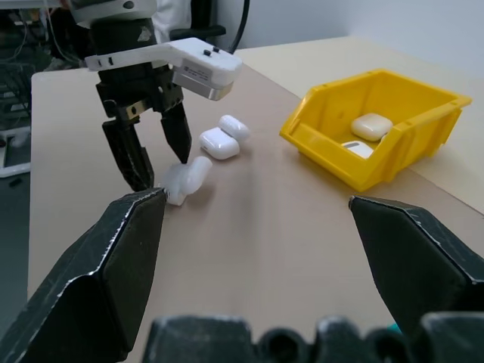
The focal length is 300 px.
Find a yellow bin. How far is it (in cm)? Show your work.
Pixel: (404, 101)
Edge pixels: (325, 84), (430, 155)
Apparent size = √((430 − 325)² + (155 − 84)²) = 127 px
Real size ≈ 14.9 cm
Depth = focal length × real size / apparent size = 300 × 14.9 / 127 = 35.2 cm
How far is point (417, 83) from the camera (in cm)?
35.3
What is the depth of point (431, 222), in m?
0.069
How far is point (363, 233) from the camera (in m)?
0.095
